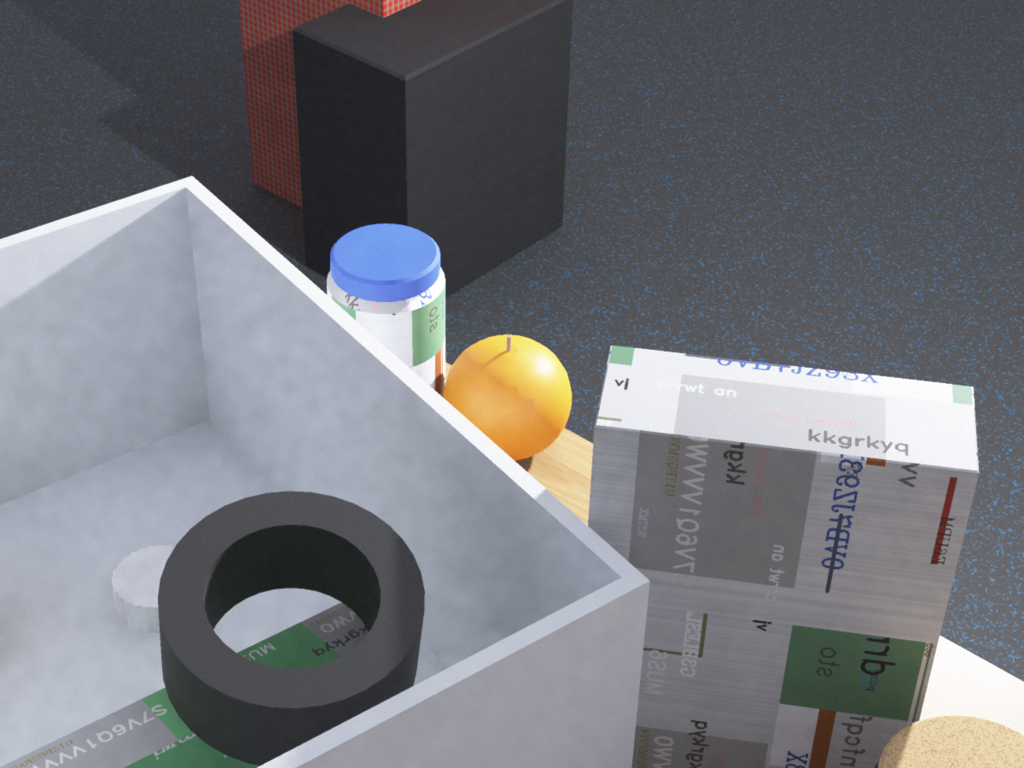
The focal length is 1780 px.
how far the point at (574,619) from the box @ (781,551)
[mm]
From the point at (574,619) to the box @ (781,551) it is 103 mm.
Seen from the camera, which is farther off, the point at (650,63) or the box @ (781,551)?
Of the point at (650,63) and the box @ (781,551), the one farther from the camera is the point at (650,63).
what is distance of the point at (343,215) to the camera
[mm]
The camera is separated from the point at (343,215) by 2360 mm.
